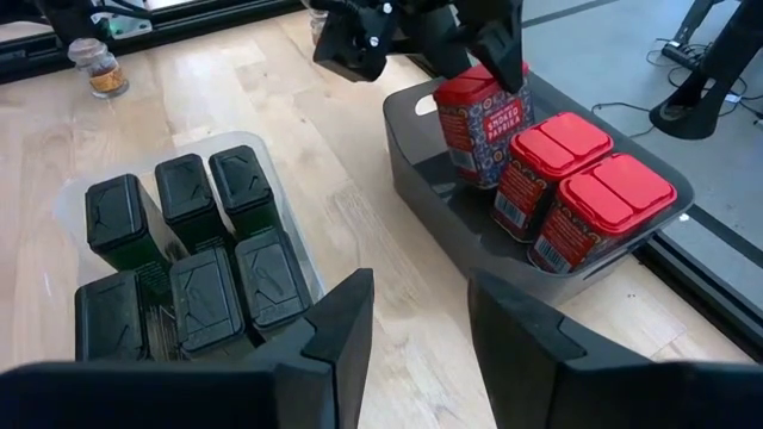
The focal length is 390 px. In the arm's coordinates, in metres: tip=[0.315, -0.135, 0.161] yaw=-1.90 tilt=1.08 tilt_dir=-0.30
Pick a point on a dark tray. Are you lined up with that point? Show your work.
Dark tray: at (416, 131)
Going straight down, the gripper lands at: (415, 425)
Gap right in the image ≈ 0.014 m
Gap up in the image ≈ 0.238 m
Image right, in the arm's axes = (cos(yaw), sin(yaw)) = (cos(-1.90), sin(-1.90)) = (-0.323, -0.946)
Image up, in the arm's axes = (-sin(yaw), cos(yaw)) = (0.946, -0.323)
Move = gap right * image right + gap up * image up = 0.014 * (-0.323, -0.946) + 0.238 * (0.946, -0.323) = (0.221, -0.090) m
New position = tip + move = (0.315, -0.135) + (0.221, -0.090) = (0.536, -0.225) m
Distance to move = sqrt(0.221^2 + (-0.090)^2) = 0.239 m
Lined up (within 0.02 m)? 0.239 >= 0.02, so no
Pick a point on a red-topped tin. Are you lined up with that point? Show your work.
Red-topped tin: at (484, 113)
Going straight down, the gripper lands at: (415, 425)
Gap right in the image ≈ 0.057 m
Gap up in the image ≈ 0.174 m
Image right, in the arm's axes = (cos(yaw), sin(yaw)) = (cos(-1.90), sin(-1.90)) = (-0.323, -0.946)
Image up, in the arm's axes = (-sin(yaw), cos(yaw)) = (0.946, -0.323)
Move = gap right * image right + gap up * image up = 0.057 * (-0.323, -0.946) + 0.174 * (0.946, -0.323) = (0.146, -0.110) m
New position = tip + move = (0.315, -0.135) + (0.146, -0.110) = (0.461, -0.245) m
Distance to move = sqrt(0.146^2 + (-0.110)^2) = 0.183 m
Lined up (within 0.02 m)? 0.183 >= 0.02, so no
